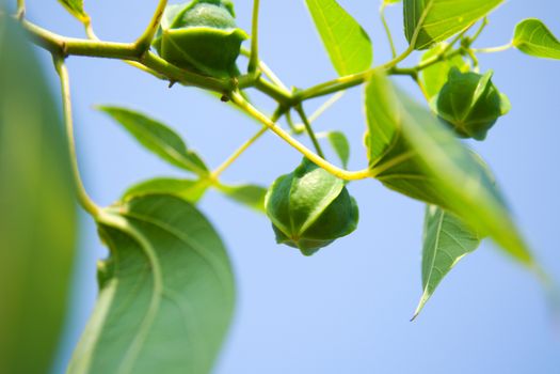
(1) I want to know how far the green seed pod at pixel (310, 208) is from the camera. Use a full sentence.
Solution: The green seed pod at pixel (310, 208) appears at a camera distance of 29.6 centimetres.
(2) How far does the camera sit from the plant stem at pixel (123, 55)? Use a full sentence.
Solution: As far as I can tell, the plant stem at pixel (123, 55) is 28.6 centimetres from the camera.
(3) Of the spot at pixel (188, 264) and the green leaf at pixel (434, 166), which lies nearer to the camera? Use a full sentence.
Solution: Between the spot at pixel (188, 264) and the green leaf at pixel (434, 166), the one closer to the camera is the green leaf at pixel (434, 166).
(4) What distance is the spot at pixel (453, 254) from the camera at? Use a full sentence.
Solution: In camera coordinates, the spot at pixel (453, 254) has a depth of 30.8 centimetres.
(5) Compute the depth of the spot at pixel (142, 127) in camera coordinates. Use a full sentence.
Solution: Seen from the camera, the spot at pixel (142, 127) lies at a depth of 38.4 centimetres.
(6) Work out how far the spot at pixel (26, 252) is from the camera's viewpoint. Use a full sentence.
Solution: The camera is separated from the spot at pixel (26, 252) by 17.4 centimetres.
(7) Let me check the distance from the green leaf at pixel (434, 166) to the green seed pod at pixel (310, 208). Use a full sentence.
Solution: The vector from the green leaf at pixel (434, 166) to the green seed pod at pixel (310, 208) has a length of 9.6 centimetres.
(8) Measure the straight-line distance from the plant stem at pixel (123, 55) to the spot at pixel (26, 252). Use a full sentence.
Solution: The real-world distance between the plant stem at pixel (123, 55) and the spot at pixel (26, 252) is approximately 12.1 centimetres.
